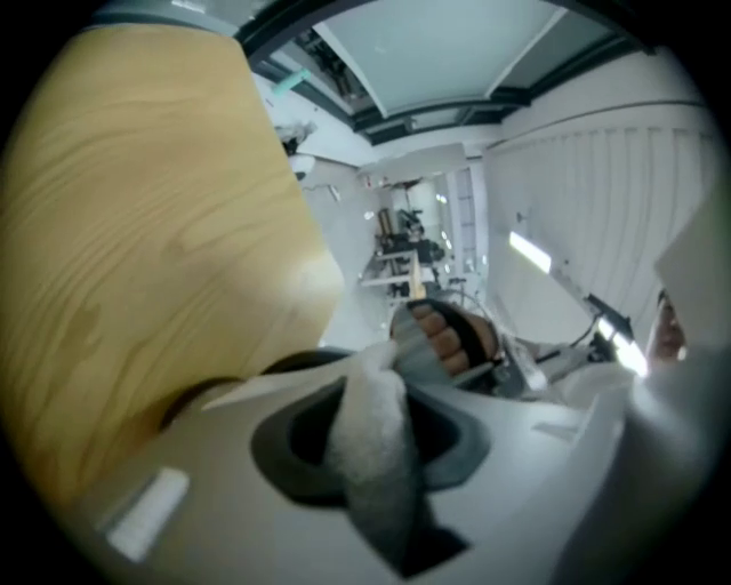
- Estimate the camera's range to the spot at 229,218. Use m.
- Estimated at 0.170 metres.
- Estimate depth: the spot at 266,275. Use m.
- Depth: 0.223 metres.
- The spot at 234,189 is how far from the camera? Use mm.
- Depth: 173 millimetres.
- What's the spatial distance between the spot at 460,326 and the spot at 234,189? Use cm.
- Roughly 30.8 centimetres in a straight line.
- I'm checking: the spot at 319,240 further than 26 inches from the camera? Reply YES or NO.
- NO.
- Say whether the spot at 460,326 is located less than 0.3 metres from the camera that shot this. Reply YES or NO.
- YES.
